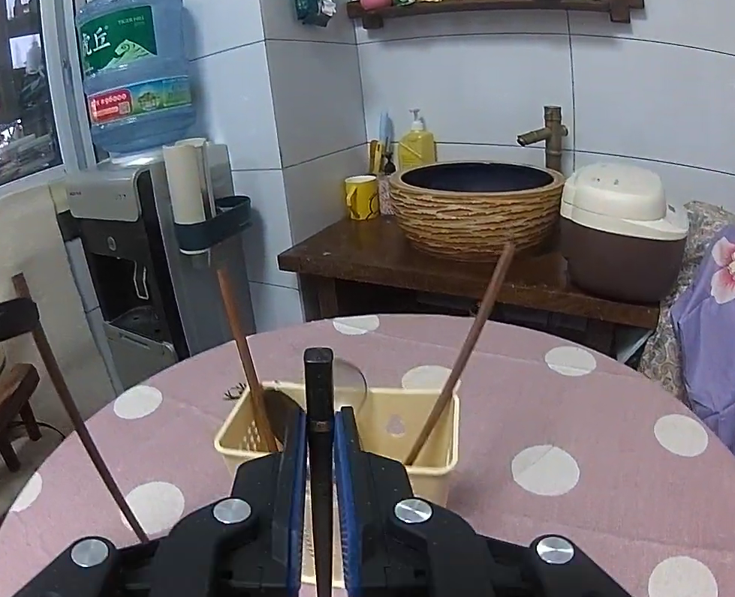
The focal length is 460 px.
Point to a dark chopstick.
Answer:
(320,496)

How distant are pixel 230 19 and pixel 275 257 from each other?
58.4 centimetres

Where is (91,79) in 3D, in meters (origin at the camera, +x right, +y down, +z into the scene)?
(-0.584, -0.486, 0.790)

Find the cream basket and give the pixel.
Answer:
(389, 426)

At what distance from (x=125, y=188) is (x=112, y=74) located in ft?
0.848

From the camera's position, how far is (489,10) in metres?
0.951

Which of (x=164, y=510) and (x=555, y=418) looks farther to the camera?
(x=555, y=418)

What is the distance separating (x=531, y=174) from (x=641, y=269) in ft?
1.427

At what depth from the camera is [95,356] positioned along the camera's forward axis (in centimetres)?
110.5

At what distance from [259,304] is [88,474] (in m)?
0.802

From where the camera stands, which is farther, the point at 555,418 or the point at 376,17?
the point at 376,17

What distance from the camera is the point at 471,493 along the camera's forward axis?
1.274 ft

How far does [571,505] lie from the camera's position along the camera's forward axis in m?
0.358

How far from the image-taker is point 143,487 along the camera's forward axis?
1.325ft

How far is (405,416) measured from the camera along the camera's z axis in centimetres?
29.8

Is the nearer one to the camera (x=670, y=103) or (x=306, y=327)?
(x=306, y=327)

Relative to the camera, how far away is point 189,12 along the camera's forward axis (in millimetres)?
893

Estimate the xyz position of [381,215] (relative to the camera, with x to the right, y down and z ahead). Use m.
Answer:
(0.037, -0.219, 1.209)

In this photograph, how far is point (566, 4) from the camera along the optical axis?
0.824 meters

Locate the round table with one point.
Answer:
(603, 541)
